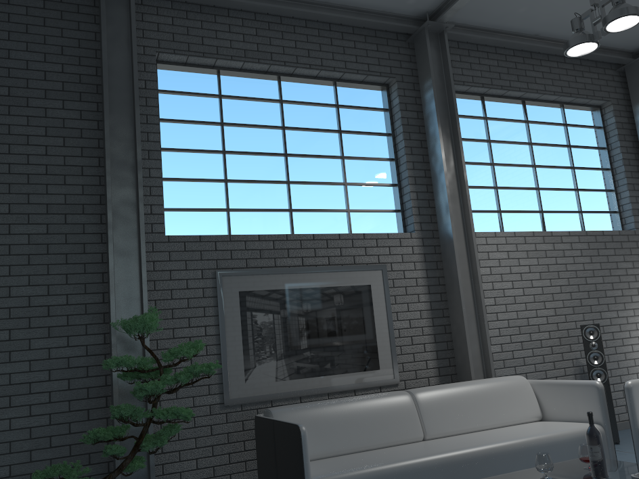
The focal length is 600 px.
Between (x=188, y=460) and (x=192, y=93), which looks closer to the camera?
(x=188, y=460)

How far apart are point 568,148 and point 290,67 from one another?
10.9 ft

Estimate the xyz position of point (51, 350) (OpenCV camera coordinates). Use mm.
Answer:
(-1811, 749, 4073)

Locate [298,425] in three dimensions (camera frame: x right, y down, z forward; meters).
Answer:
(-0.11, 1.01, 3.23)

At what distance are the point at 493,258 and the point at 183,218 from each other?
289 cm

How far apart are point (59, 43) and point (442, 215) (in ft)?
11.1

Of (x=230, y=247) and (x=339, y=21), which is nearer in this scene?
(x=230, y=247)

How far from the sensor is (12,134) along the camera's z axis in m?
4.26

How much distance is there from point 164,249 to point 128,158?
0.71 metres

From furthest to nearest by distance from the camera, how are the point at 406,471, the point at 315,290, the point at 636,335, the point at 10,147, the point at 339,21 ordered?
the point at 636,335 > the point at 339,21 > the point at 315,290 > the point at 10,147 > the point at 406,471

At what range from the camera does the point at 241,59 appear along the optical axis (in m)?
5.07

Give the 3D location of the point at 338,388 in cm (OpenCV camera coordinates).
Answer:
(15, 119, 478)

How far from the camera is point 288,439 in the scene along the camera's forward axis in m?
3.35

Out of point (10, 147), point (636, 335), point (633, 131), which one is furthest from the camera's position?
point (633, 131)

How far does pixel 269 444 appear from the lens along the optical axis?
3.66 metres

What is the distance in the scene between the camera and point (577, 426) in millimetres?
3980

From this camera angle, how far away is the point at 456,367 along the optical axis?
5.14m

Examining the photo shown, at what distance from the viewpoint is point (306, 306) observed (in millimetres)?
4821

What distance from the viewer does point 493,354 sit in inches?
214

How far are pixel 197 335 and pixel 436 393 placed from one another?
1.80 m

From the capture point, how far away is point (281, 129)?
5.30 metres

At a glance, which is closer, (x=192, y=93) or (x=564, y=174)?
(x=192, y=93)

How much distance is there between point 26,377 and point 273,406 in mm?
1730
